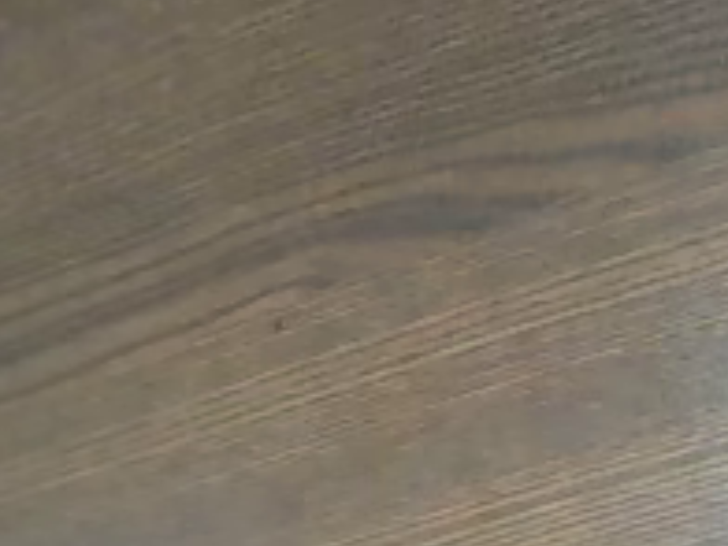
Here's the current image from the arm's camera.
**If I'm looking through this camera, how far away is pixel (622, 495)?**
0.310 m

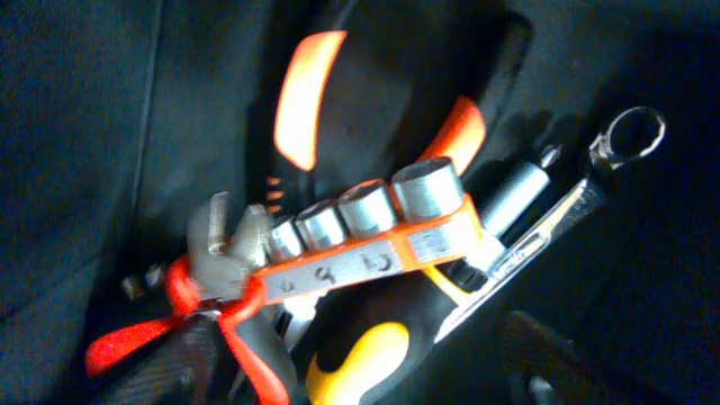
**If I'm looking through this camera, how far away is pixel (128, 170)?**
0.112 m

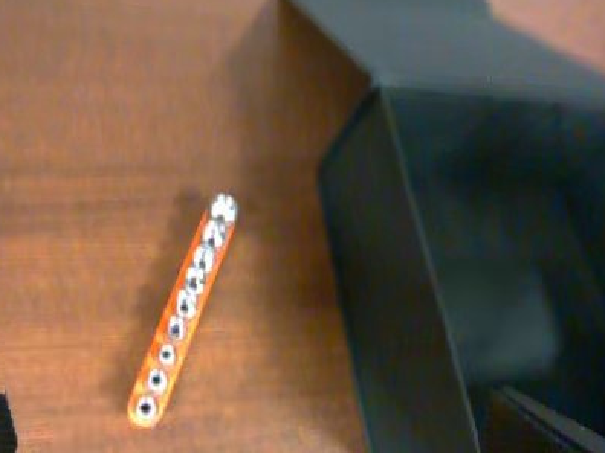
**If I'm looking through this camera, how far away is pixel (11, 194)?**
0.244 m

